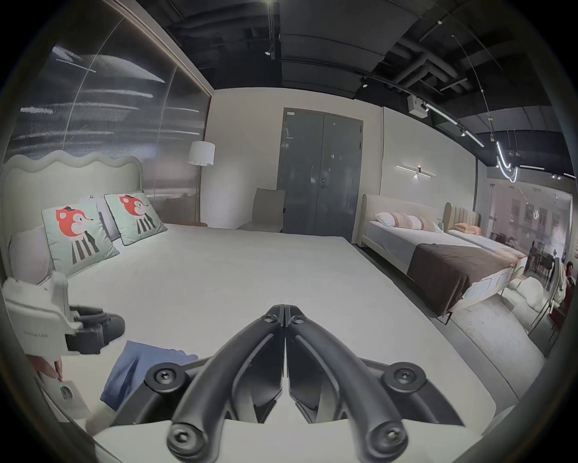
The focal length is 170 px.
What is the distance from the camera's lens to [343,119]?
8.294ft

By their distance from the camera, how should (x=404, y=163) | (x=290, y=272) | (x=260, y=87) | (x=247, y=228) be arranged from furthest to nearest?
(x=404, y=163) > (x=260, y=87) > (x=247, y=228) > (x=290, y=272)

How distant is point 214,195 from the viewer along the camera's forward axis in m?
2.721

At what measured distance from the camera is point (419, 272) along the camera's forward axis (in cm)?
134.0

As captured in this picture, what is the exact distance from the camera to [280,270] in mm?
739

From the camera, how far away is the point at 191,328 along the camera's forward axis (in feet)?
1.140

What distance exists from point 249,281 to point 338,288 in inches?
13.47

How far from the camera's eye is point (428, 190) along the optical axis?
2.828 m

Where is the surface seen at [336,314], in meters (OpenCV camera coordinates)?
(0.144, 0.250, 0.469)

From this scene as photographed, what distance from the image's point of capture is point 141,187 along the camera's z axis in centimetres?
125.2

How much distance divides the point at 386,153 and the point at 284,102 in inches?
81.90

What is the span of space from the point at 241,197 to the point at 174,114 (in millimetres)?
1701

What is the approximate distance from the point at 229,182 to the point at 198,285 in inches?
98.00

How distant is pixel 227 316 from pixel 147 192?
184.8 centimetres

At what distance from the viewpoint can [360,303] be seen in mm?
524

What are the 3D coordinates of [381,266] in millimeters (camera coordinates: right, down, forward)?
(1282, 466, 2109)

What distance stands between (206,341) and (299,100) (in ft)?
10.945

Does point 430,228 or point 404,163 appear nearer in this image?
point 430,228

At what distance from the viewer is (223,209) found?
9.153 feet

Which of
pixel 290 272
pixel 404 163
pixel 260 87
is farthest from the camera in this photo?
pixel 404 163

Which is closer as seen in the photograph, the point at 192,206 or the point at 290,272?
the point at 290,272

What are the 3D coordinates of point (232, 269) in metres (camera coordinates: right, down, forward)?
(-0.242, 0.157, 0.700)
